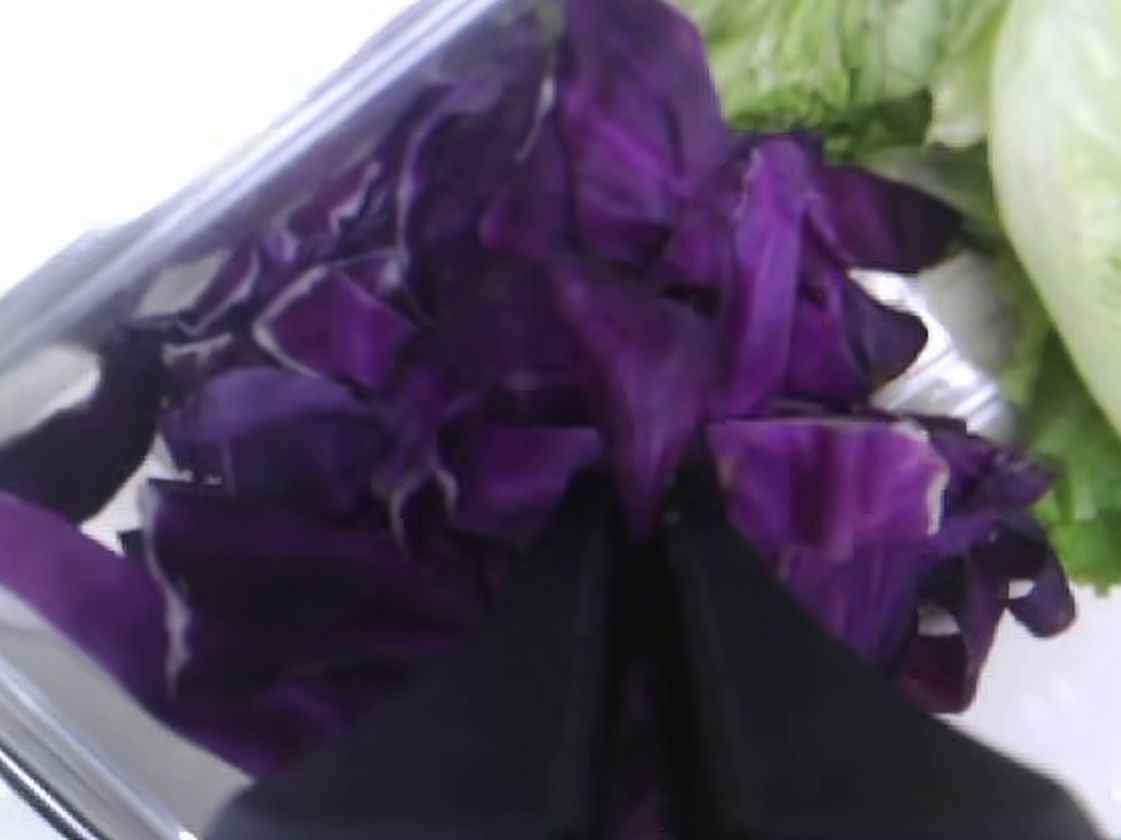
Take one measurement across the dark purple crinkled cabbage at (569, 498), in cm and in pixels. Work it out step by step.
True size ≈ 11.5 cm
Edge pixels: (242, 764), (935, 203)
Apparent size = sqrt((935 - 242)^2 + (764 - 203)^2) = 892 px
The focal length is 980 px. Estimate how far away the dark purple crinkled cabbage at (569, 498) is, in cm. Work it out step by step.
Distance = focal length * true size / apparent size = 980 * 11.5 / 892 = 12.6 cm
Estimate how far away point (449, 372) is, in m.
0.129
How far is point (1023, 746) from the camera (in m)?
0.176
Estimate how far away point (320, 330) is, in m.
0.128
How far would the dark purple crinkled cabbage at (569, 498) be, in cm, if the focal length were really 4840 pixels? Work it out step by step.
Distance = focal length * true size / apparent size = 4840 * 11.5 / 892 = 62.4 cm
